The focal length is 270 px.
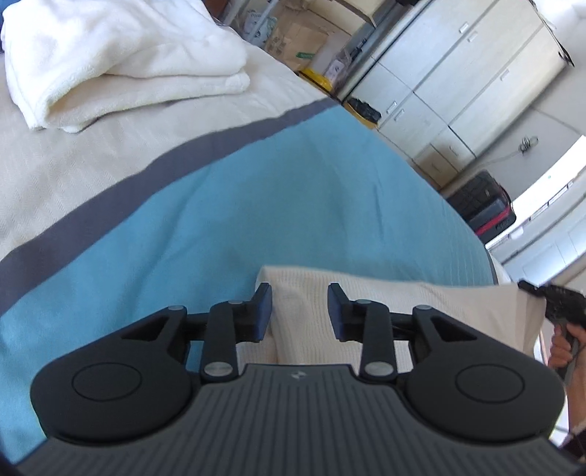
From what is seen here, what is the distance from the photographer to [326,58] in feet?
4.94

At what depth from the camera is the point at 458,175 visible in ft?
5.69

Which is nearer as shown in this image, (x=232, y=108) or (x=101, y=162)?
(x=101, y=162)

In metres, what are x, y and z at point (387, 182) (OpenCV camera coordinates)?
(0.147, -0.074, 0.422)

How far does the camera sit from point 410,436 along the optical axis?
0.04m

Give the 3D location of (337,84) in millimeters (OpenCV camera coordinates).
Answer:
(263, -917, 1563)

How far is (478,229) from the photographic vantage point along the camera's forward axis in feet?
3.67

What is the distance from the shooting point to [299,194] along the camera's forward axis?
27.1 cm

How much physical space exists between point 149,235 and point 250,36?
149.0 cm

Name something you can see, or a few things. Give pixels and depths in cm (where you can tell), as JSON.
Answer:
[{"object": "bedspread", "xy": [183, 238], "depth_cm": 16.7}, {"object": "cream knit garment", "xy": [421, 296]}]

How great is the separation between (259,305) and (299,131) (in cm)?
30.6

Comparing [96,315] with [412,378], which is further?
[96,315]

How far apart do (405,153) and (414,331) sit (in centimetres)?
188.0

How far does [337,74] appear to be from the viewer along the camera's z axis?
5.030ft

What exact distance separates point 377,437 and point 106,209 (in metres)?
0.18

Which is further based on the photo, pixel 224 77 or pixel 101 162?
pixel 224 77

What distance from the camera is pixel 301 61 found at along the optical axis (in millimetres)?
1297

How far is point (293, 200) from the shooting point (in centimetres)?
26.0
